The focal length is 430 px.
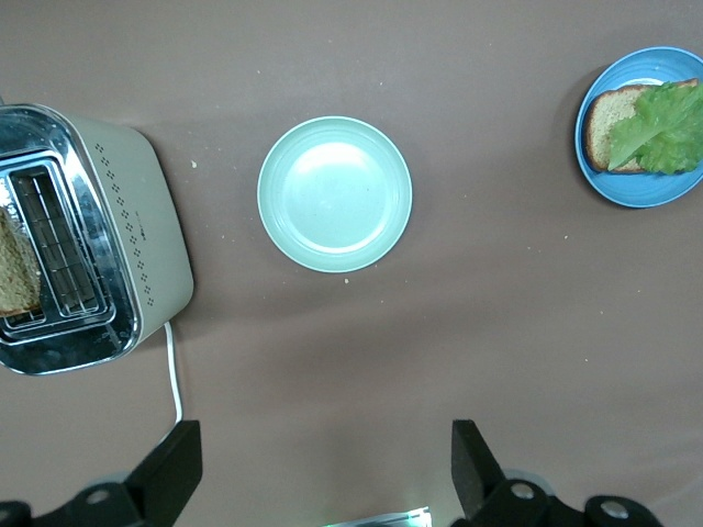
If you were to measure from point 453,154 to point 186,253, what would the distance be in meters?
0.379

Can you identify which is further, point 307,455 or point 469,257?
point 307,455

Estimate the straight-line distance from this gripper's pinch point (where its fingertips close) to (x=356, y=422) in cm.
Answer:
50.5

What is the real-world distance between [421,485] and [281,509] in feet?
0.733

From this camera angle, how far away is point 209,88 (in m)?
0.537

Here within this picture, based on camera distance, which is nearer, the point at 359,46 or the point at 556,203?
the point at 359,46

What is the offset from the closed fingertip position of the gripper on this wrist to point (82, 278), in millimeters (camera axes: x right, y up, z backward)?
(-251, 52, -241)

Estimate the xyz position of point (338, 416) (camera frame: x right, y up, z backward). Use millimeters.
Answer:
(-24, -223, -637)

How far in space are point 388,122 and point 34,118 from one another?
0.377 metres

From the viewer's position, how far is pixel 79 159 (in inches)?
14.98

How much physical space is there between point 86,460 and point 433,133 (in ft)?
2.279

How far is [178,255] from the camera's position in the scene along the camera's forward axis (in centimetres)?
53.7

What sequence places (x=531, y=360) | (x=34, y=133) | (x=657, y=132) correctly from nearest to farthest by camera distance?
(x=34, y=133), (x=657, y=132), (x=531, y=360)

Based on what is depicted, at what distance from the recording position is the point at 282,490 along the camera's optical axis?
2.164ft

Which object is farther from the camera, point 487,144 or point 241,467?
point 241,467

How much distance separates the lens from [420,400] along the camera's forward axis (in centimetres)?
63.7

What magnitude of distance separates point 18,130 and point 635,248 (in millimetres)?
738

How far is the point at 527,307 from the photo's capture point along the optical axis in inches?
24.19

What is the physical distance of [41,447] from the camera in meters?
0.628

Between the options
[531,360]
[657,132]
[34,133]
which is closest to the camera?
[34,133]

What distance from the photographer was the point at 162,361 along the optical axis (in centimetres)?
60.8

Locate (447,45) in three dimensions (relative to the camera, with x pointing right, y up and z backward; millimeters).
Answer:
(118, 284, -539)

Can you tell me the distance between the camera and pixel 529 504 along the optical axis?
0.098m

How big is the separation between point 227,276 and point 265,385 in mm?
171

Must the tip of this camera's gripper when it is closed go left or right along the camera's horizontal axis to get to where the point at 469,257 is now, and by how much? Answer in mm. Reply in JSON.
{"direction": "right", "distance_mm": 170}

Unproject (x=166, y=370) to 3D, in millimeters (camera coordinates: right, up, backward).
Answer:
(-272, -148, -610)

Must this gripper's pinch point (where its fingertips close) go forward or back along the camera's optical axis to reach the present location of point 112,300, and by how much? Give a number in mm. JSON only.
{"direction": "forward", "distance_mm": 241}
